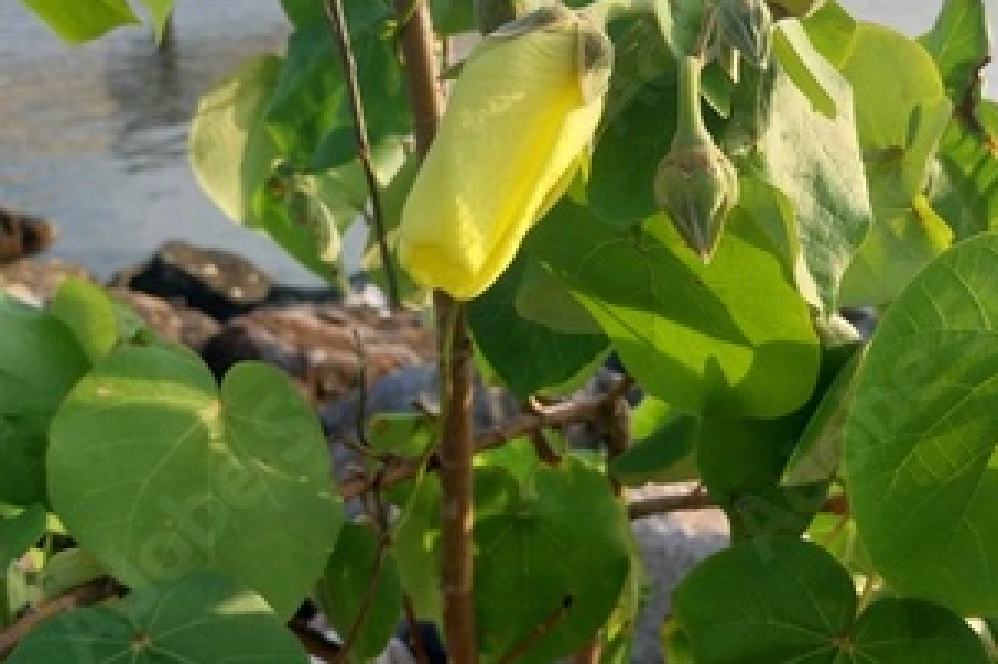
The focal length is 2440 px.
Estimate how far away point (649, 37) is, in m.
0.64
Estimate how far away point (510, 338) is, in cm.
75.3
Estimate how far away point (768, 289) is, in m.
0.69
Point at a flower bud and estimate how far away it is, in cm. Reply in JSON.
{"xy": [503, 150], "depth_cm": 61.3}
